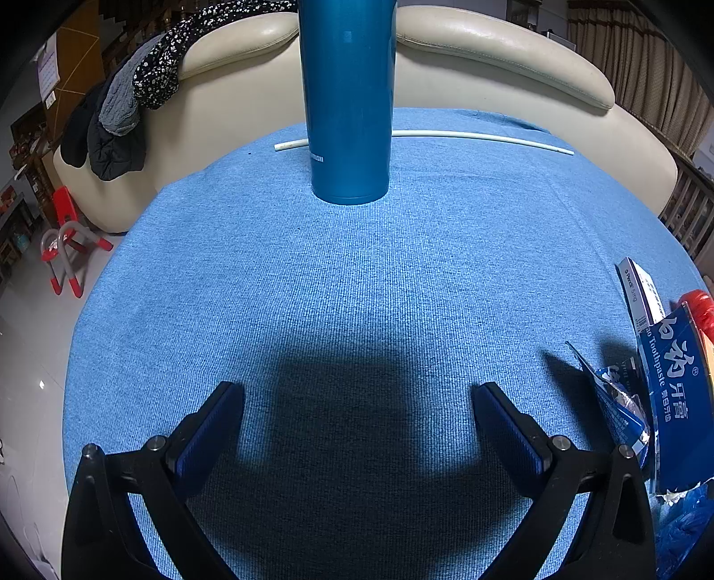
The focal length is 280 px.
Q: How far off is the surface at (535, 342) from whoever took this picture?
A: ~12.9 cm.
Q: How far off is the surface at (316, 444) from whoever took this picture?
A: ~10.2 cm.
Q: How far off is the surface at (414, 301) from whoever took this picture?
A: ~14.6 cm.
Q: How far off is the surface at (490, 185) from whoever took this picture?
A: ~23.0 cm.
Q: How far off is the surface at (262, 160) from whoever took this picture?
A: ~25.9 cm.
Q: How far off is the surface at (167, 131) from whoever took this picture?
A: ~52.1 cm.
